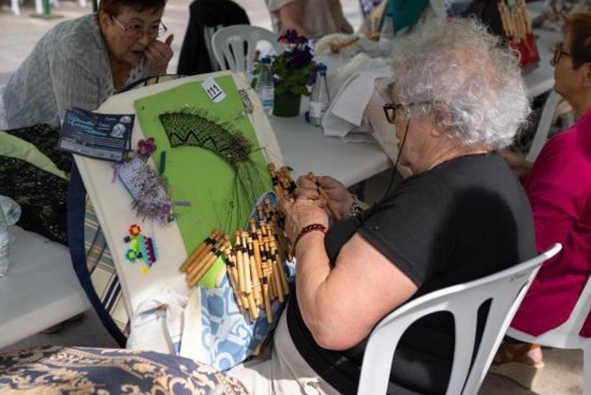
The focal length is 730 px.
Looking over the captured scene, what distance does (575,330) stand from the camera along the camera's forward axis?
215cm

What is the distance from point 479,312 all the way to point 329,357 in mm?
338

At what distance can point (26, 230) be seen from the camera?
185cm

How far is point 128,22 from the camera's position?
2.61m

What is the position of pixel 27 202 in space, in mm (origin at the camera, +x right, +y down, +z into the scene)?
(-716, 15, 1931)

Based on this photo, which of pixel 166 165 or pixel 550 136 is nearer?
pixel 166 165

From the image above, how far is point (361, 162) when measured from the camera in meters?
2.48

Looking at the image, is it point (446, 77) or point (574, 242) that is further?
point (574, 242)

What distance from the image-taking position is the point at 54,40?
8.69 ft

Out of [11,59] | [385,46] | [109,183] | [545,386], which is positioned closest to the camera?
[109,183]

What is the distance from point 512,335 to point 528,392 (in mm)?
586

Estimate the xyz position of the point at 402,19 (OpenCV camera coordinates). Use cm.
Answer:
(58, -96, 396)

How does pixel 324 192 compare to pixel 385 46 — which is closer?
pixel 324 192

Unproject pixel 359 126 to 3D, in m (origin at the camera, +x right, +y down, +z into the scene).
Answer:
(0.23, -0.26, 2.63)

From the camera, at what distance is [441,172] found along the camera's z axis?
1.55 metres

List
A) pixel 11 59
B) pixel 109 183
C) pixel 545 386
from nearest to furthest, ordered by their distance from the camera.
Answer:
pixel 109 183 < pixel 545 386 < pixel 11 59

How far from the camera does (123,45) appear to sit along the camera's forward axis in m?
2.66

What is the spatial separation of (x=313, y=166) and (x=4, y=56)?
517cm

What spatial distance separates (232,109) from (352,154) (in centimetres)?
71

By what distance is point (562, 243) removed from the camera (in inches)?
82.7

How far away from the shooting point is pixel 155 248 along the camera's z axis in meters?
1.68

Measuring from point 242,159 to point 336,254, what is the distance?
43 centimetres

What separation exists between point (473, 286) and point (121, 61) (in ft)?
5.99
